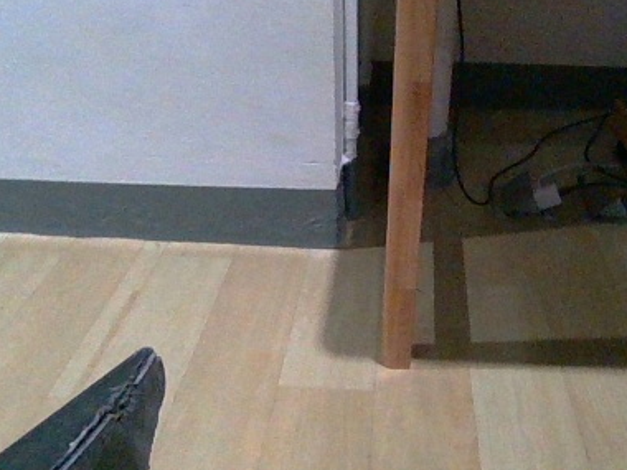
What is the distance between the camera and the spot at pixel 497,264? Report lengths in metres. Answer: 1.05 metres
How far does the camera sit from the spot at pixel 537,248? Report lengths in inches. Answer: 43 inches
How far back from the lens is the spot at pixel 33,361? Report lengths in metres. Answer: 0.89 metres
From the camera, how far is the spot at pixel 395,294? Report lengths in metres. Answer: 0.77 metres
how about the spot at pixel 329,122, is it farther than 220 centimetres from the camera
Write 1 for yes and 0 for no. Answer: 0
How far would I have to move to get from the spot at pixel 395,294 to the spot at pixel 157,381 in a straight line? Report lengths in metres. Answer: 0.68 metres
